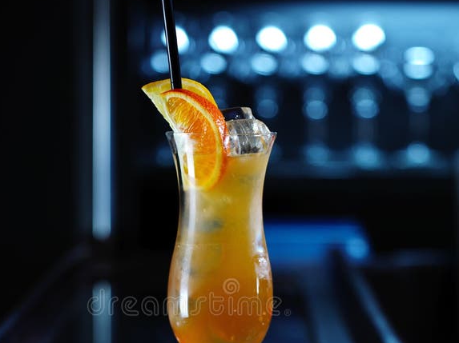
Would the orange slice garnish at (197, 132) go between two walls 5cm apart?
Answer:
yes
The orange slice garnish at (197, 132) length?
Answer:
Around 7.6cm long.
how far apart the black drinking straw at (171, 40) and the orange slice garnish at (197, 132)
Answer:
It's about 7.9cm.
